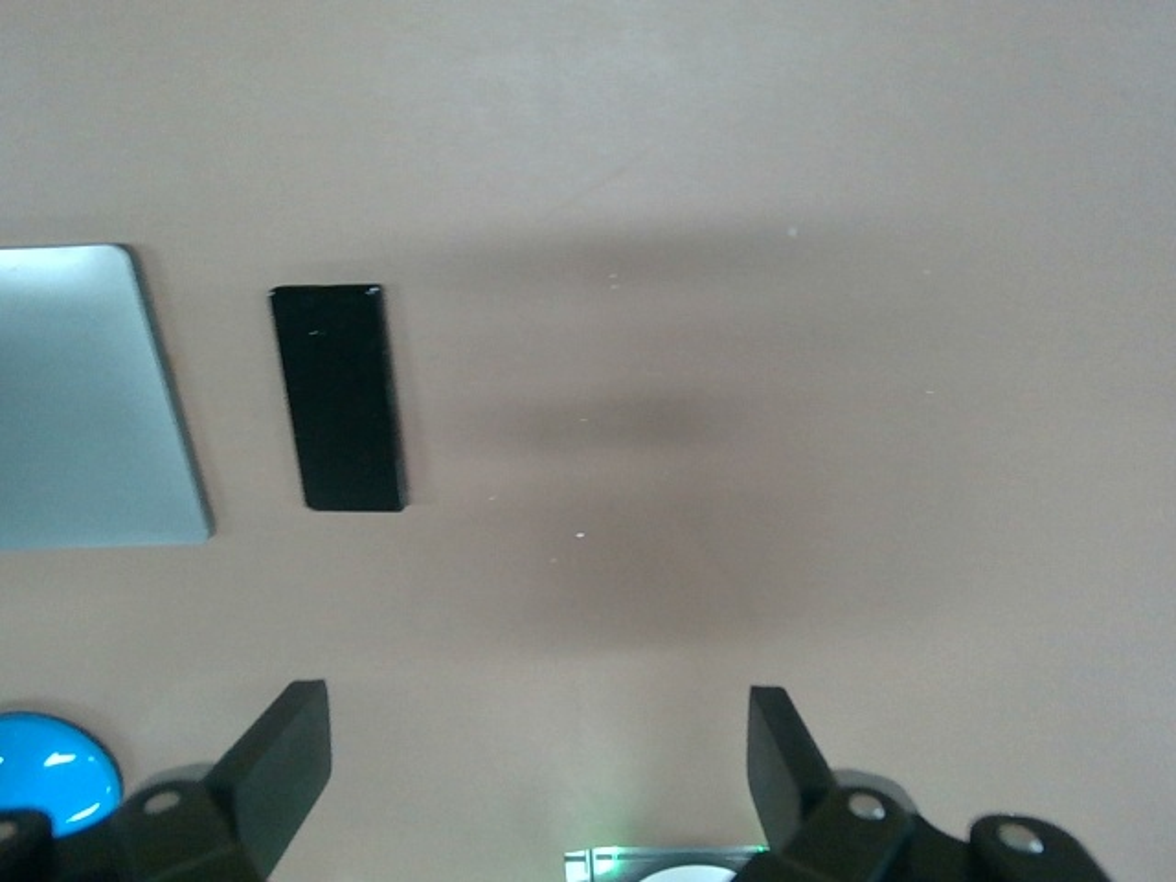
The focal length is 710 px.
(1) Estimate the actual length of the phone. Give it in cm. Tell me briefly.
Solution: In real life, the phone is about 15.8 centimeters long.
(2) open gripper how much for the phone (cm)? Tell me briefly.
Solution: The span of the phone from edge to edge is 7.3 centimeters.
